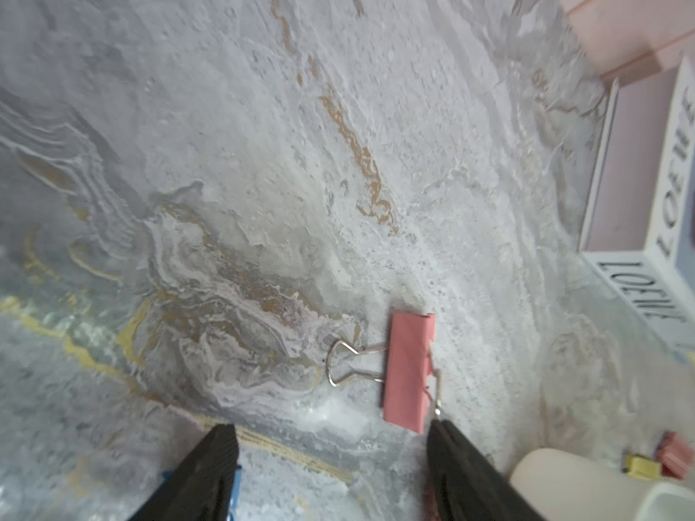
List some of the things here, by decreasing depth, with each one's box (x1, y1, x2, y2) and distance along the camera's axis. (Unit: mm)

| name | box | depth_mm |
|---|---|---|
| yellow toy block | [624, 454, 662, 481] | 282 |
| red binder clip | [326, 313, 441, 433] | 140 |

